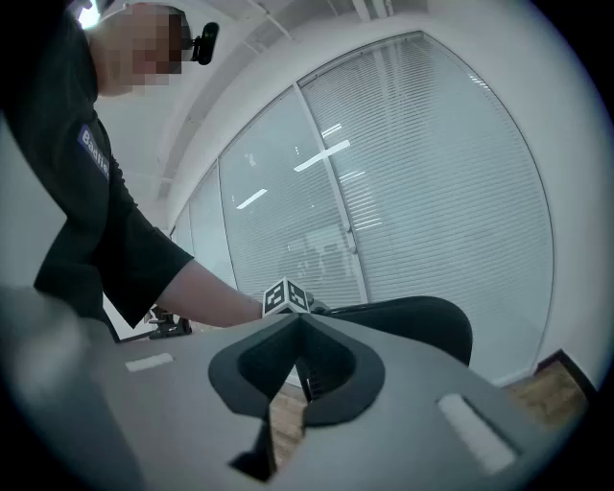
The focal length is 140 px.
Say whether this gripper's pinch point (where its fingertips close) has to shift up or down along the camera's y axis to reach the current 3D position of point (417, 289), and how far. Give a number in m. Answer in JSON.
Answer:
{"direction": "down", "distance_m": 0.163}

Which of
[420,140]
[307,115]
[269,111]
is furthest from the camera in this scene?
[269,111]

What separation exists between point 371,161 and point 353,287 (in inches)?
26.36

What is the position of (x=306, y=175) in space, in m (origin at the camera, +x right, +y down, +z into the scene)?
(0.003, -0.424, 0.853)

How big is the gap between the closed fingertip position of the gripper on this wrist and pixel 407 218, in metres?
0.71

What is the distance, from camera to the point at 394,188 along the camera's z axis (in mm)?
614

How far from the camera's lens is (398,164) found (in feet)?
1.94

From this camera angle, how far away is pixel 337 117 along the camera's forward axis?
719 mm

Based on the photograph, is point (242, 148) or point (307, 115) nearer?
point (307, 115)

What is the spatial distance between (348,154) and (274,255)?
2.615 feet

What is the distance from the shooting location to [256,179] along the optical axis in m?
1.09

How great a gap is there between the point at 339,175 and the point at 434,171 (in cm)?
48.4

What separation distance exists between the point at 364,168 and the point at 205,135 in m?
2.33

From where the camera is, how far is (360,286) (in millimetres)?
718

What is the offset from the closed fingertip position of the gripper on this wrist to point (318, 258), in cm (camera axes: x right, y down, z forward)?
(8.3, 3.0, 73.0)

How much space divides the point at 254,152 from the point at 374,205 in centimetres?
108.1

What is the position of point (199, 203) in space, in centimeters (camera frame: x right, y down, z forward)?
(-154.7, -58.5, 178.8)

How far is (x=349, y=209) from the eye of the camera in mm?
735

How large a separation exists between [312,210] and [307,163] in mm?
310

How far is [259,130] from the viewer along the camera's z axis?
1.07 metres

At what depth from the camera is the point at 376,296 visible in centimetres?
68.5

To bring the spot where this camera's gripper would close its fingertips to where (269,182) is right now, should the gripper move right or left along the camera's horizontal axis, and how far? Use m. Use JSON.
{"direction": "left", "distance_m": 0.268}

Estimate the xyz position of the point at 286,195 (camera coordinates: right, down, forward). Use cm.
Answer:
(-13.1, -32.8, 93.8)

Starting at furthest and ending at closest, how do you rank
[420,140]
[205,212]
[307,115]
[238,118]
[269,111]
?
1. [205,212]
2. [238,118]
3. [269,111]
4. [307,115]
5. [420,140]

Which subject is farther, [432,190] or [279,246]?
[279,246]

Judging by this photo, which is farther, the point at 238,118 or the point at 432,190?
the point at 238,118

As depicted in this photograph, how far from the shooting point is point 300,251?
0.90 m
